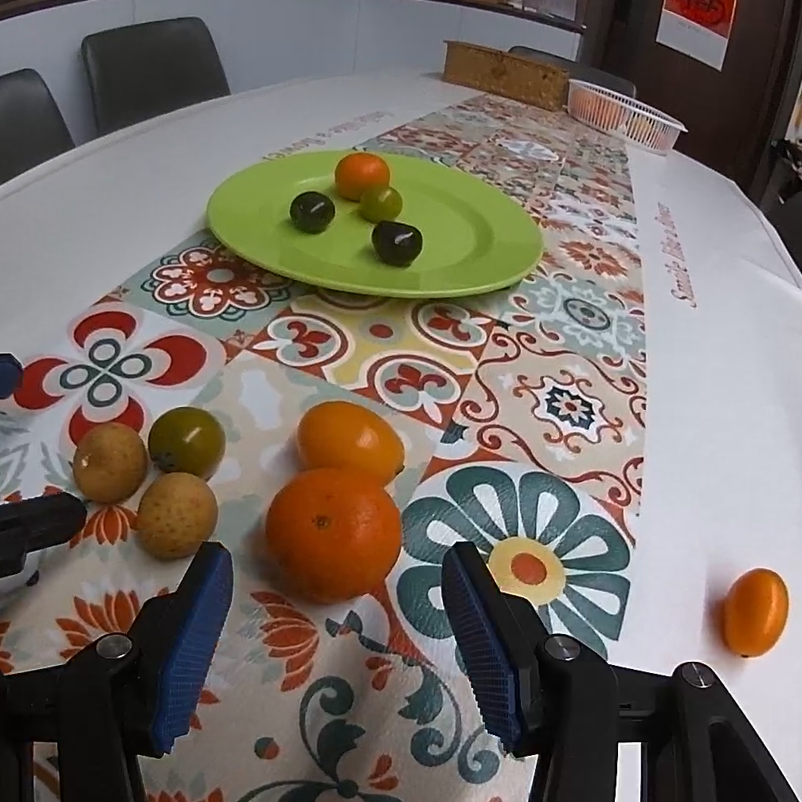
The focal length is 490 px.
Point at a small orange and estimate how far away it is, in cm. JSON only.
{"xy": [331, 530], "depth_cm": 13.0}
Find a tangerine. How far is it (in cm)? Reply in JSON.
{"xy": [358, 170], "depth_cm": 30.6}
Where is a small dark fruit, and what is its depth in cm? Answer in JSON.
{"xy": [398, 243], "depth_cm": 25.6}
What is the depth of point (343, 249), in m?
0.279
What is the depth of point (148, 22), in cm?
78.3
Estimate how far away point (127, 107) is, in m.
0.825
